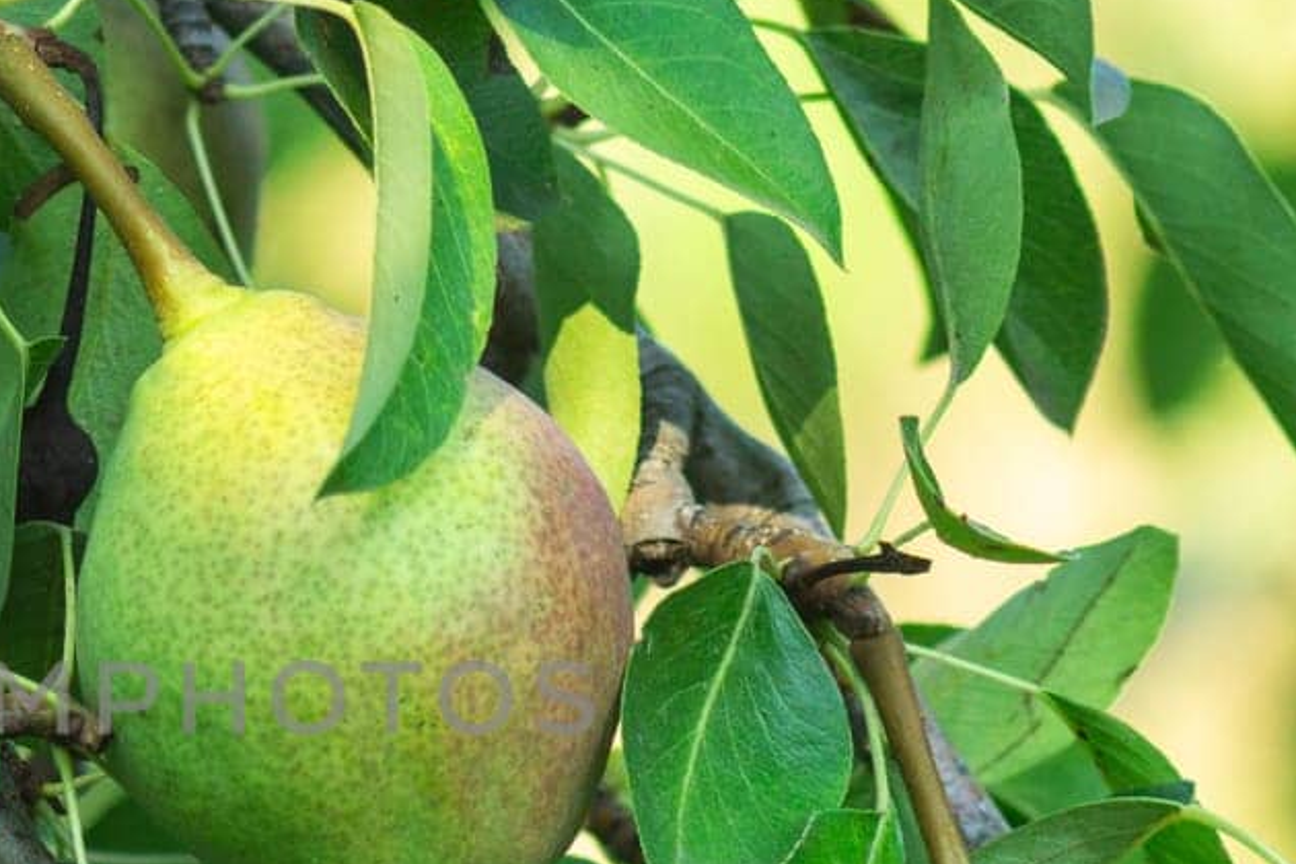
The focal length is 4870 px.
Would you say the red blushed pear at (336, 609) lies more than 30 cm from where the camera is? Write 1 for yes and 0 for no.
1

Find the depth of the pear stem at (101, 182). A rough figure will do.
It's about 58 cm away.

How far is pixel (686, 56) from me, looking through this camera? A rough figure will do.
Maybe 58 cm.

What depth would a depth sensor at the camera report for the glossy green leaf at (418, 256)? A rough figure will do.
Somewhere near 52 cm.

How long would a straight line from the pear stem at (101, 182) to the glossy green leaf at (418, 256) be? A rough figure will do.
Around 7 cm, point to point.

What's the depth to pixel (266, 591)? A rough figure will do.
Close to 54 cm.

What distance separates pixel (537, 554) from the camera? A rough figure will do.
Around 54 cm.

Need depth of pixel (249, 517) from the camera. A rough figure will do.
I'd estimate 54 cm.

